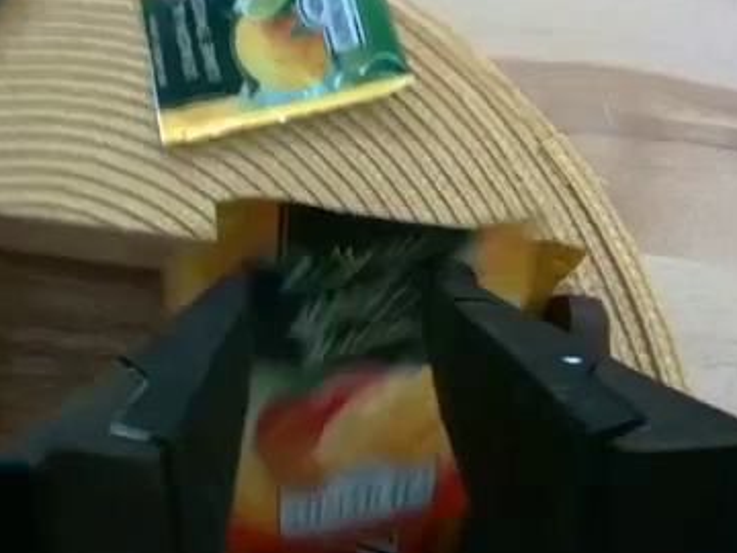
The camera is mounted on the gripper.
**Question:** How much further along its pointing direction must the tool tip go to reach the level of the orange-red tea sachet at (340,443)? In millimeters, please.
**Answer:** 8

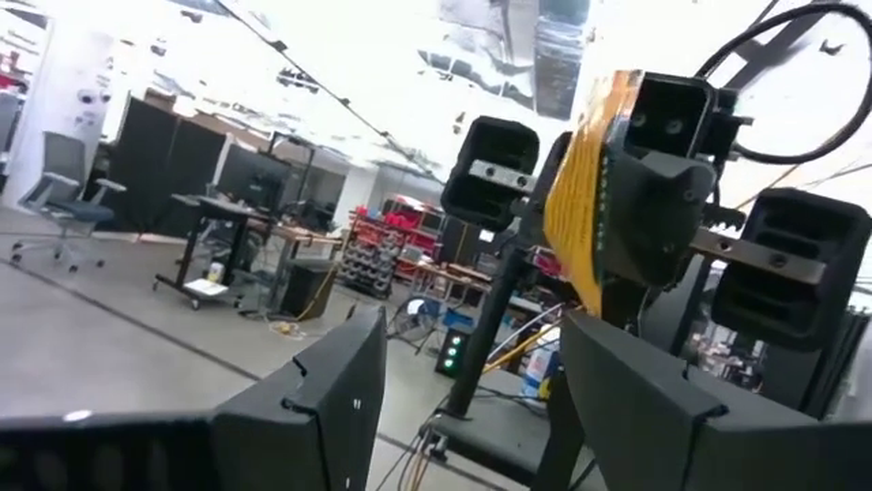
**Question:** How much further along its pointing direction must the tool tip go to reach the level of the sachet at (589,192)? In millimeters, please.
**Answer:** 29

